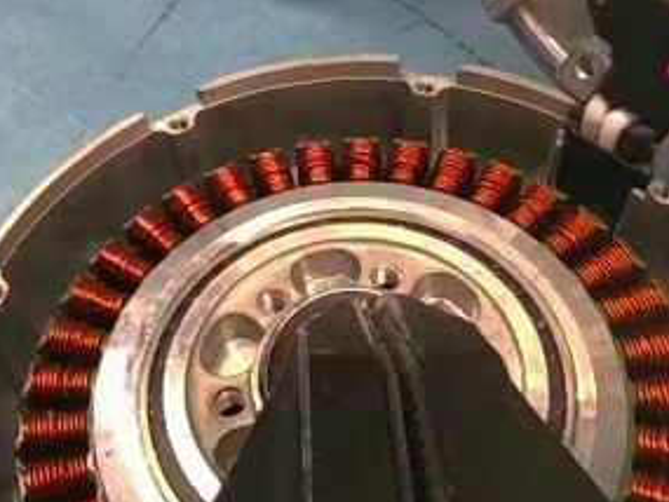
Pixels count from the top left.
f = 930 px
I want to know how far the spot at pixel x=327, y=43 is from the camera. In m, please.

0.209 m.

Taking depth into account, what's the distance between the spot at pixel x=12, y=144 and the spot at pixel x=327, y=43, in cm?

7.4 cm.

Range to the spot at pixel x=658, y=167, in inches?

5.3 in.

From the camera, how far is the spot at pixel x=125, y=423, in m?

0.123 m.

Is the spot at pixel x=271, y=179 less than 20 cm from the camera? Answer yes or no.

Yes.

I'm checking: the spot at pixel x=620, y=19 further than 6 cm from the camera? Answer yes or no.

Yes.

